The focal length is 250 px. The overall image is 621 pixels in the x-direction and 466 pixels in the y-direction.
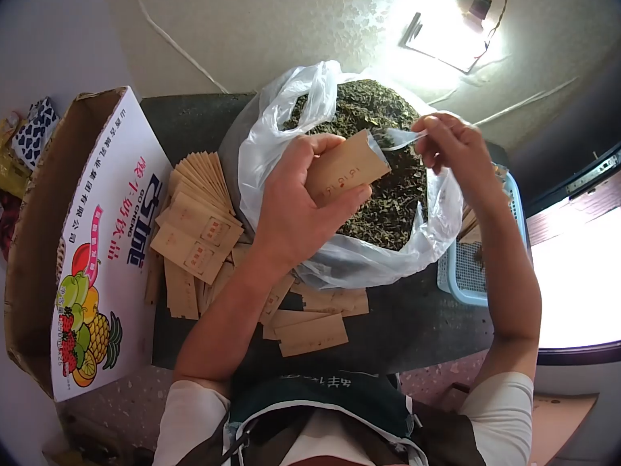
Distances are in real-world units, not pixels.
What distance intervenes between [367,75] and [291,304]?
0.421 meters

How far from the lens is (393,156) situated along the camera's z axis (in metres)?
0.342

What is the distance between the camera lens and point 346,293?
0.394 meters

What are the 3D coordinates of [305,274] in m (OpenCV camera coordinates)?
(-0.005, 0.049, 0.290)

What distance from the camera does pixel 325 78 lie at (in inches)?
10.34

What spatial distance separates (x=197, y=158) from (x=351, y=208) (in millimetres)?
251

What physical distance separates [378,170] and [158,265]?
34.1 centimetres

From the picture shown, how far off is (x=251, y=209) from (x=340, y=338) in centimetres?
24.7

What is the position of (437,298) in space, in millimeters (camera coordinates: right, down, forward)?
(252, 133, 434)

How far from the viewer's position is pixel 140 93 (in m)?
0.454

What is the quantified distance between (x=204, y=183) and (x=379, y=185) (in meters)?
0.253

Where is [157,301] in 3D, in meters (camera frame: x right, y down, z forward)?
(-0.256, 0.118, 0.347)

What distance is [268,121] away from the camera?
23.8 centimetres

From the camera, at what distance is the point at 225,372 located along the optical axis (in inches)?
10.36

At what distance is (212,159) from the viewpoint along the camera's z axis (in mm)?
345

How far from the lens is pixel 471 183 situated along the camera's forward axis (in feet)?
0.700

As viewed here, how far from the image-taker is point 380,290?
0.420m

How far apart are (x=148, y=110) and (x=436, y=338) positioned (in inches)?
33.00
